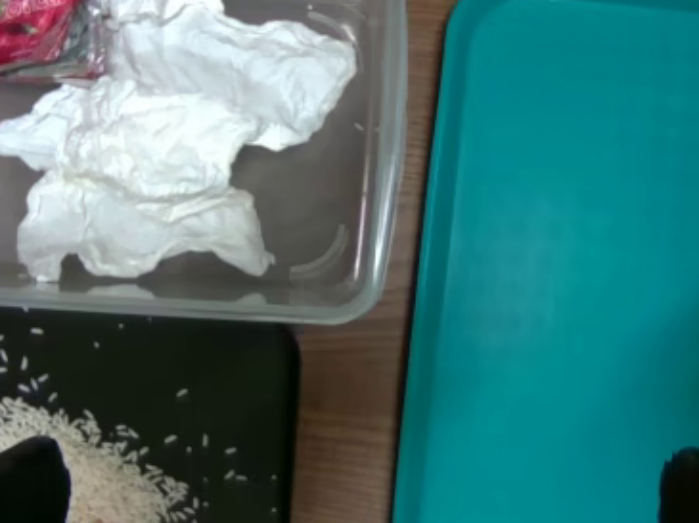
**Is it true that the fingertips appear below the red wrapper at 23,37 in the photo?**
Yes.

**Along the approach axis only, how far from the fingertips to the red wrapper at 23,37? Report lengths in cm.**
26.3 cm.

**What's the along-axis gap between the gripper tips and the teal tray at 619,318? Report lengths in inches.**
8.9 in.

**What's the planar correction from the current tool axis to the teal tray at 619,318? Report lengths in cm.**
Right 14.1 cm / down 11.4 cm.

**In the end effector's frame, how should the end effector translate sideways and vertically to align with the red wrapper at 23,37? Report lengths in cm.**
Left 17.7 cm / up 3.2 cm.

